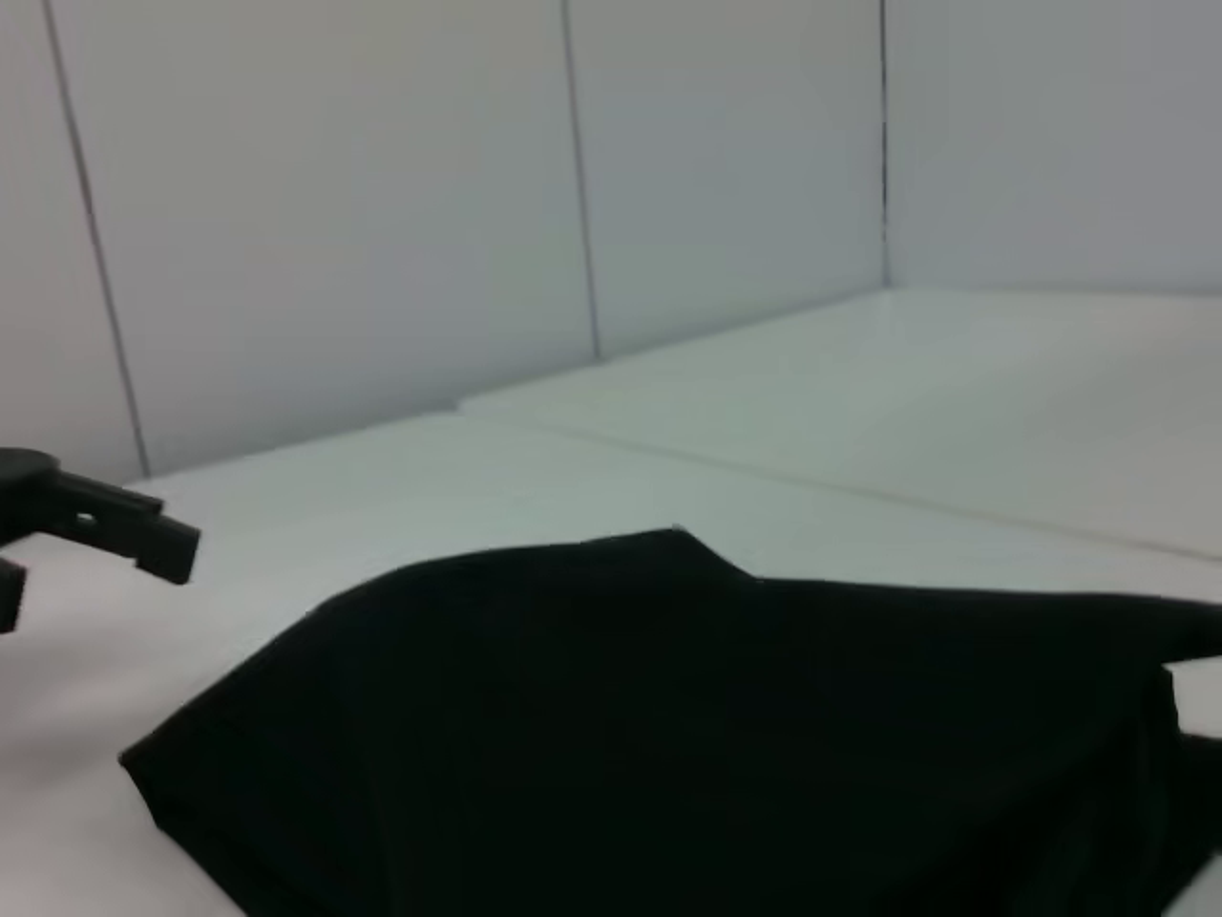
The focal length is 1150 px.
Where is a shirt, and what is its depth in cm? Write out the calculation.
Pixel: (688, 726)
Endpoints: (165, 723), (1177, 723)
Size in the image = 1177 - 165 = 1012 px
Actual size: about 32.2 cm
Depth = focal length * actual size / size in the image = 1150 * 32.2 / 1012 = 36.6 cm
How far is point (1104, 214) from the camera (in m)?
1.08
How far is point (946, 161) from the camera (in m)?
1.18
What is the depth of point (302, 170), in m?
0.85
